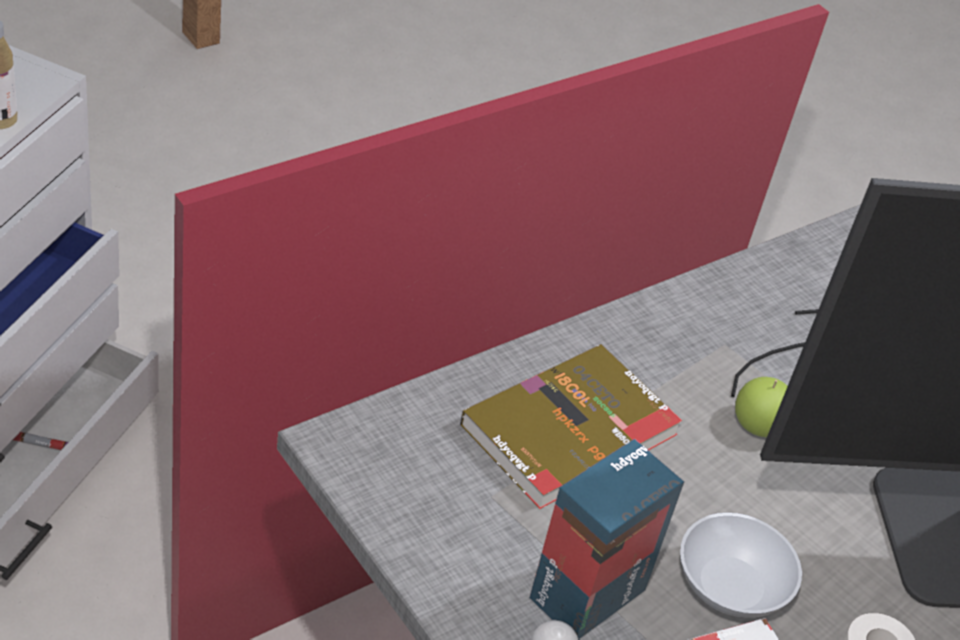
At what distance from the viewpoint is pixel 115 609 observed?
7.019 feet

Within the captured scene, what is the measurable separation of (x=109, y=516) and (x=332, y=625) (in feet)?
1.21

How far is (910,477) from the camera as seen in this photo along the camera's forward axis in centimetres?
158.8

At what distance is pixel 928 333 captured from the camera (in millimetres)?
1334

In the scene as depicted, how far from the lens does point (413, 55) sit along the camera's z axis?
320.0cm

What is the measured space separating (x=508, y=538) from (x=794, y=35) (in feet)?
2.71

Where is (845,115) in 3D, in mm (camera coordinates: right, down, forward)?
(769, -430, 3266)

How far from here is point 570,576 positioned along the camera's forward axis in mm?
1356

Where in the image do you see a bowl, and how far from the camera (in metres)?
[740, 565], 1.481 metres

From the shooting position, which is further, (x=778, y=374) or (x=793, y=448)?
(x=778, y=374)

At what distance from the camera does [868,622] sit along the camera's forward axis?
1.43 metres

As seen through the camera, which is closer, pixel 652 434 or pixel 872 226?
pixel 872 226

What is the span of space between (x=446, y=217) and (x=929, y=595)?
26.41 inches

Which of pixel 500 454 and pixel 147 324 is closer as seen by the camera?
pixel 500 454

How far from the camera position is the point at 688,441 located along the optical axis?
1594mm

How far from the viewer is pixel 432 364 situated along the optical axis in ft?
6.41

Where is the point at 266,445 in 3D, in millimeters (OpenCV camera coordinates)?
(-256, 150, 1861)

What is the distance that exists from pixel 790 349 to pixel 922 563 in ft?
1.00
